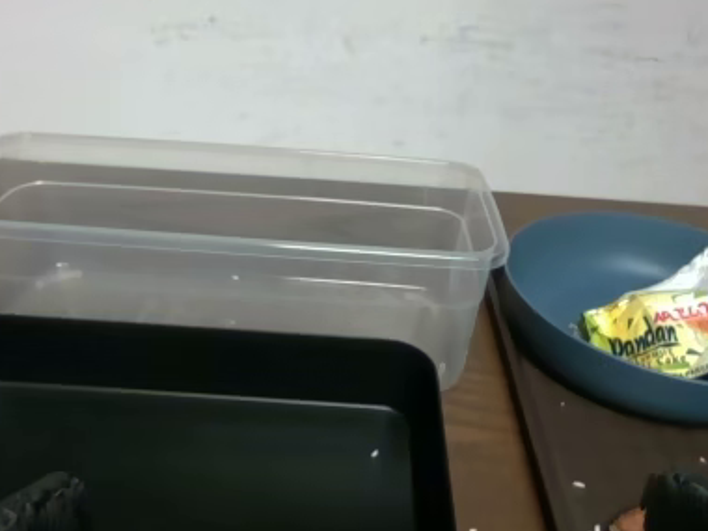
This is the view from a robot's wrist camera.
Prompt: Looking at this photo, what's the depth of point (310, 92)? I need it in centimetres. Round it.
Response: Around 57 cm

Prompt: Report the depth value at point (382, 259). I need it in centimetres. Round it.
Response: Around 30 cm

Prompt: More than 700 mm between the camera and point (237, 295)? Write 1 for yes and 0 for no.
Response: 0

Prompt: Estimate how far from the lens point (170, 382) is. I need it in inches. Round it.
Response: Around 13 in

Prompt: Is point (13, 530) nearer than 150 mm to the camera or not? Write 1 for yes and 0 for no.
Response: 1

